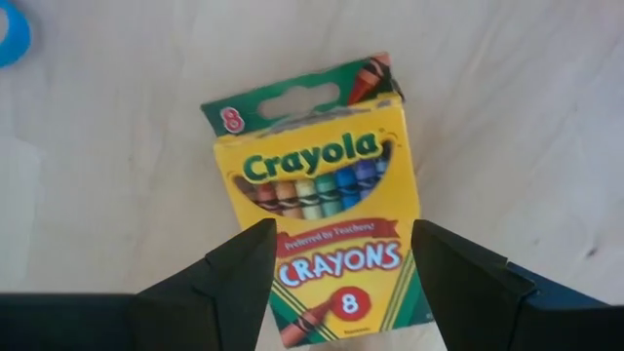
Which side of the fingers is the crayon box at (322, 204) on, and how far over, in inches? Leave out the unit. Use signs: + is right.
-0.3
the depth at the crayon box at (322, 204), in inches? Leave out the unit.
4.3
How far is the crayon box at (322, 204) displaced vertically from the end effector's aim, in the end effector frame, in inches? Leave out the unit. Positive means down.
-0.4
